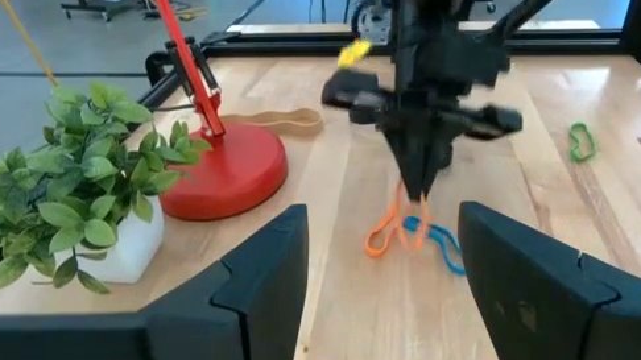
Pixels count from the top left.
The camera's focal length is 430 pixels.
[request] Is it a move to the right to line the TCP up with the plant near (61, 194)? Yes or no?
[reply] No.
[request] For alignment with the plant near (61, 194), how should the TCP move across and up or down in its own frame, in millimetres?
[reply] 196 to the left, then 73 down
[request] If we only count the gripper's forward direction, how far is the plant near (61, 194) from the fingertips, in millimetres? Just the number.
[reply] 155
